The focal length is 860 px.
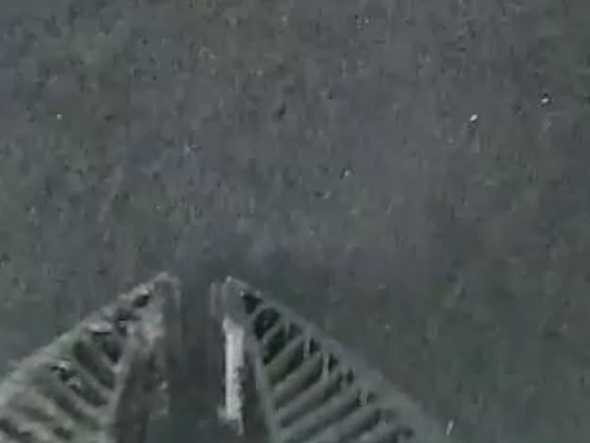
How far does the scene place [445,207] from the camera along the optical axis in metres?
0.16

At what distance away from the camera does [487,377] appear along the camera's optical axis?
0.16 meters

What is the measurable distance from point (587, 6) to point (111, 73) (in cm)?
9.0

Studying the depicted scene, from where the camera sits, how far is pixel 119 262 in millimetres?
153

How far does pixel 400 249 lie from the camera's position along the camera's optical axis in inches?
6.29

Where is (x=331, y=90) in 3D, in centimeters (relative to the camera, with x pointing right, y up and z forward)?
(0.7, 2.4, 15.7)

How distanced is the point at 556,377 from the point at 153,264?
7.8 cm

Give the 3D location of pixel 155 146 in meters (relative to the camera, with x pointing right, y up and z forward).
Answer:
(-0.025, 0.014, 0.153)

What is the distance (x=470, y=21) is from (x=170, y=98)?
0.06 meters

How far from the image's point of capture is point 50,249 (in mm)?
151

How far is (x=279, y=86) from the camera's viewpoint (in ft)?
0.51

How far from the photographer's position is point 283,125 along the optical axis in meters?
0.16

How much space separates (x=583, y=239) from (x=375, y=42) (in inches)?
2.13

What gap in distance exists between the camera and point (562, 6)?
6.41 inches

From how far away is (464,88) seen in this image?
0.527 feet

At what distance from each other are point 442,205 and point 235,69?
46 millimetres

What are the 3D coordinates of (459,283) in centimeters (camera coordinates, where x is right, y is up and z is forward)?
(3.1, -1.2, 16.1)

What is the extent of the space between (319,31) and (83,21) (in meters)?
0.04
